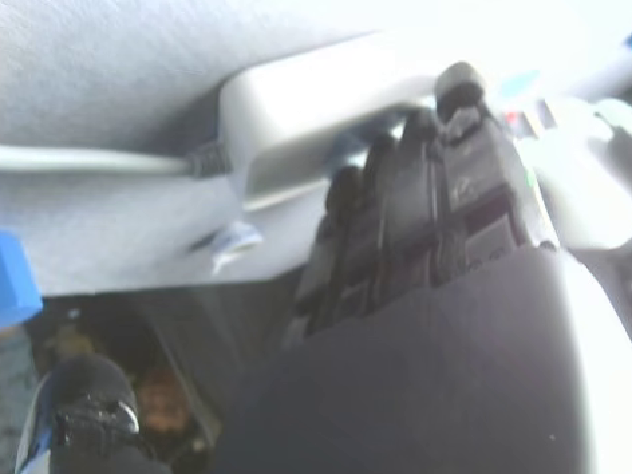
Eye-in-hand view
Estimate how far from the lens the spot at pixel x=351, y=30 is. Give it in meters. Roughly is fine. 0.16
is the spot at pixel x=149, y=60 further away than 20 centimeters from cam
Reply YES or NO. NO
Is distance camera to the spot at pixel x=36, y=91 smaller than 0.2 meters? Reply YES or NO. YES
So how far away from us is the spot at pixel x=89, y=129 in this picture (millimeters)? 147
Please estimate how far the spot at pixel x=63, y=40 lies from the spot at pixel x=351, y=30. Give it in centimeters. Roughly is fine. 9
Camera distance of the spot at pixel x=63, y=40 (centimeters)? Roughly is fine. 11
